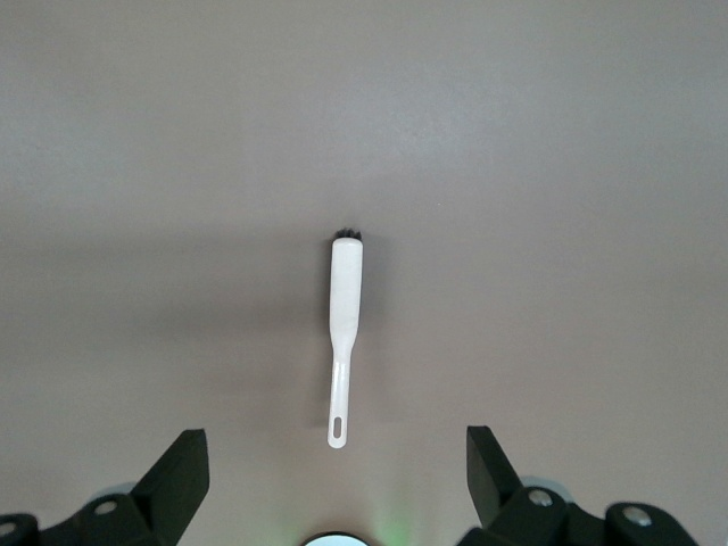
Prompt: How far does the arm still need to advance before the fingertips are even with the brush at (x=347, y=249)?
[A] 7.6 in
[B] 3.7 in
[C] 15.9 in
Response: [C] 15.9 in

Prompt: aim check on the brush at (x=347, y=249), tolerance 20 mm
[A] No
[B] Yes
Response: [A] No

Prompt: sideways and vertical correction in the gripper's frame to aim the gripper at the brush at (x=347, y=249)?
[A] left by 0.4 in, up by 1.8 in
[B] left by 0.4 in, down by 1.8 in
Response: [A] left by 0.4 in, up by 1.8 in

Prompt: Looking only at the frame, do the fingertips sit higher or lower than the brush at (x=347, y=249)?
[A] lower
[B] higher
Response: [A] lower

